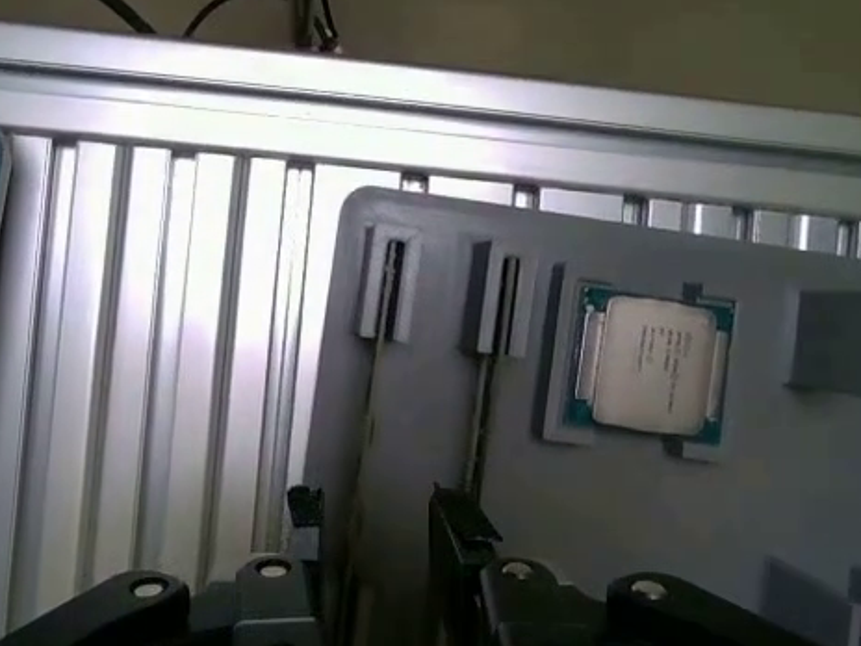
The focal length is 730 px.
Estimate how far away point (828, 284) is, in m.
0.25
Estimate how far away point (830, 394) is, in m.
0.25
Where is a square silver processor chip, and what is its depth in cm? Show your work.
Position in the image: (652, 353)
Edges: (581, 355), (722, 375)
Size in pixels = sqrt((722 - 581)^2 + (375 - 355)^2) = 142 px
True size: about 4.8 cm
Distance = focal length * true size / size in pixels = 730 * 4.8 / 142 = 24.7 cm
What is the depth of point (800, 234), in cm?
26.2
